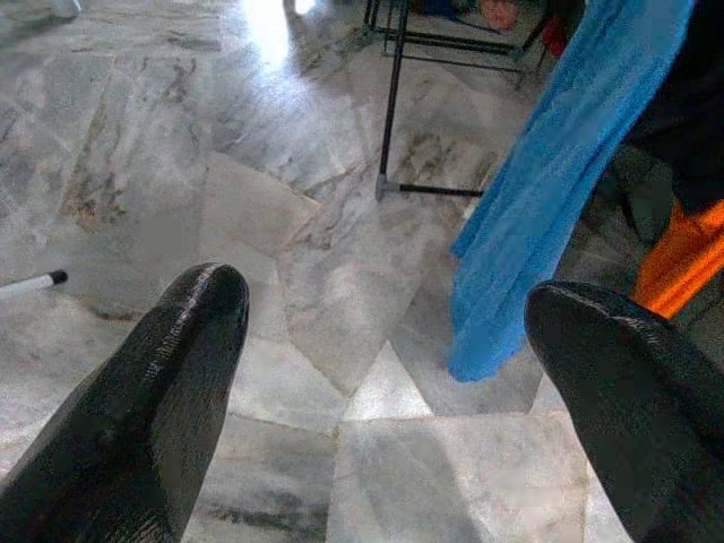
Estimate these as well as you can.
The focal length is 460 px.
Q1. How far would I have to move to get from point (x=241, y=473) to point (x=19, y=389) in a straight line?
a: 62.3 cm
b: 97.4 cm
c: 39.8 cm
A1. c: 39.8 cm

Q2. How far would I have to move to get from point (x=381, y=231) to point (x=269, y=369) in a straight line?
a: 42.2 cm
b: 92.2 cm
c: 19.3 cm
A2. a: 42.2 cm

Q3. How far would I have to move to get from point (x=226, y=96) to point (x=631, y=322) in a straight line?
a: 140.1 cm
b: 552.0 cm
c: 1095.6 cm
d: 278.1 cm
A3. a: 140.1 cm

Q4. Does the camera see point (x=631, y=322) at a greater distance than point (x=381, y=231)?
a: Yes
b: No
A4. b: No

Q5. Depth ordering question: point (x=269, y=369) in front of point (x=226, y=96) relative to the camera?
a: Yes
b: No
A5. a: Yes

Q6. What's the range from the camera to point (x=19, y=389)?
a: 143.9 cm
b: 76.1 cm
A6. b: 76.1 cm

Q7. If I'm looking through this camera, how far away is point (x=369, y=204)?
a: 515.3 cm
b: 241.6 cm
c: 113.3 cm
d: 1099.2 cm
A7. c: 113.3 cm

